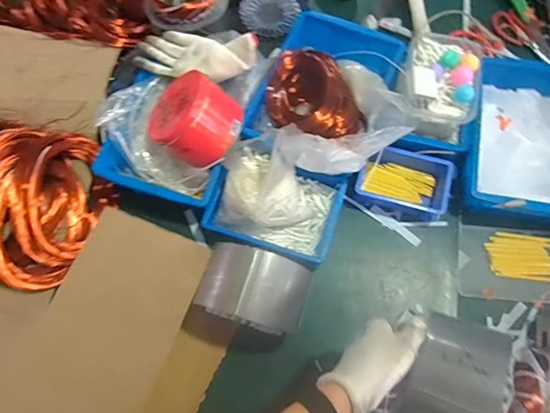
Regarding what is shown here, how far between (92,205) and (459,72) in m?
0.669

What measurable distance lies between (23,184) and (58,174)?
0.188 feet

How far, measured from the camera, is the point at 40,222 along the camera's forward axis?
71.0cm

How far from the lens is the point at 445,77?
27.75 inches

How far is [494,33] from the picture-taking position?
0.869m

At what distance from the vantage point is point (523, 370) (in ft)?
1.452

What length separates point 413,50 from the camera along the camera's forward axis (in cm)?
72.1

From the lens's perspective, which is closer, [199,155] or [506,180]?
[199,155]

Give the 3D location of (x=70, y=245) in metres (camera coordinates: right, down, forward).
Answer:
(-0.336, 0.064, 0.695)

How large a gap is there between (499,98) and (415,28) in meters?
0.221

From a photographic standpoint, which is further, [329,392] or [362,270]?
[362,270]

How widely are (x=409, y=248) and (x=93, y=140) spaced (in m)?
0.595

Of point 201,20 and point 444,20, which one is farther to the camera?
point 444,20

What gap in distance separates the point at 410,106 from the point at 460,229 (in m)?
0.232

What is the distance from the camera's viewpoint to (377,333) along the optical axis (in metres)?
0.447

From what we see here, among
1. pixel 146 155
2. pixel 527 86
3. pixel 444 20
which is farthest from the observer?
pixel 444 20

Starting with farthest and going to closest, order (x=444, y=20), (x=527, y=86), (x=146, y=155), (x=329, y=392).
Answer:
(x=444, y=20)
(x=527, y=86)
(x=146, y=155)
(x=329, y=392)

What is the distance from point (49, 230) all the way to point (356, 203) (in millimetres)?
522

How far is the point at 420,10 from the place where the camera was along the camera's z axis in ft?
2.753

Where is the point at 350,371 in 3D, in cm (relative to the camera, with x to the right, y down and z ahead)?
(7.2, 15.6, 40.0)

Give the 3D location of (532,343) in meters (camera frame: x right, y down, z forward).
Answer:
(0.402, 0.214, 0.656)

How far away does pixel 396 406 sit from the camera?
48.7 centimetres

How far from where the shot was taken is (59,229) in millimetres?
715
